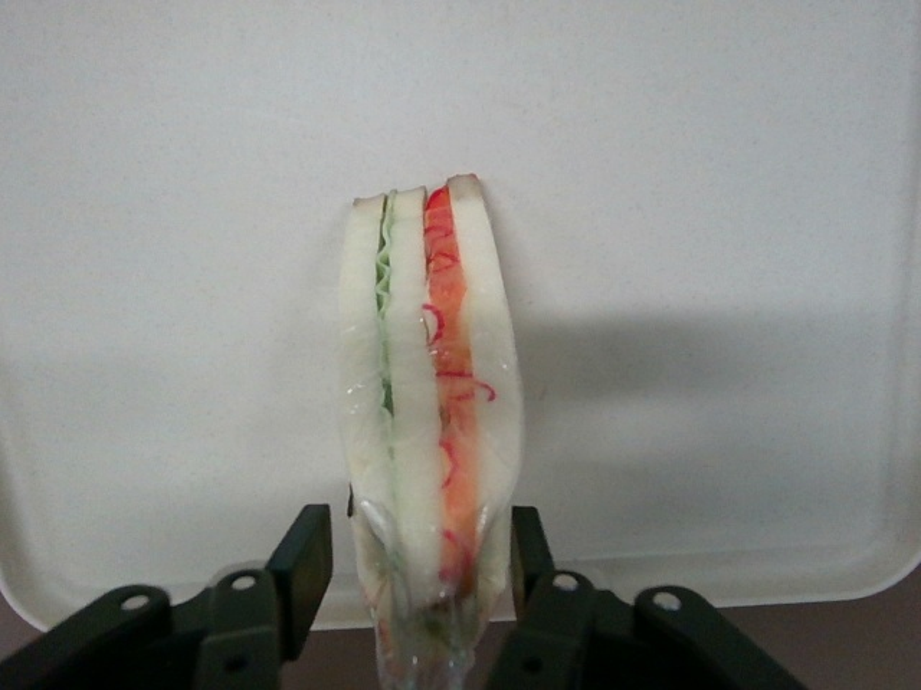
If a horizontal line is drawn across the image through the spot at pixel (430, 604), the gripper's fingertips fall above it.
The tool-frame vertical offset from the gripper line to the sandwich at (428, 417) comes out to 3.6 cm up.
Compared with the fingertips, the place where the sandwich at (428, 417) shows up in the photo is higher.
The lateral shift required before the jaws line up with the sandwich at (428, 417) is 0.2 cm right.
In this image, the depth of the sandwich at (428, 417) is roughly 15.1 cm.
